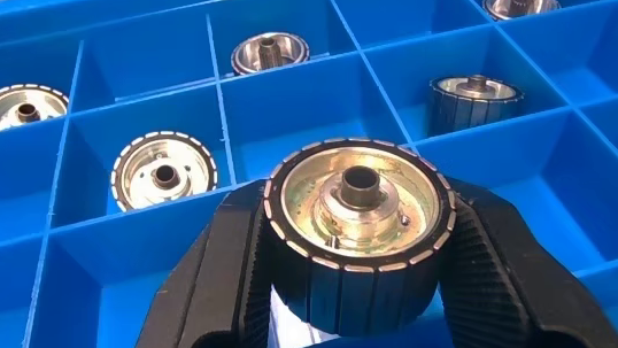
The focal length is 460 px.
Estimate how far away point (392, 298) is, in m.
0.076
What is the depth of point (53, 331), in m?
0.116
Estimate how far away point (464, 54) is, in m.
0.187
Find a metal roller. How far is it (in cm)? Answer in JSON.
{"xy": [360, 213], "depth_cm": 7.7}
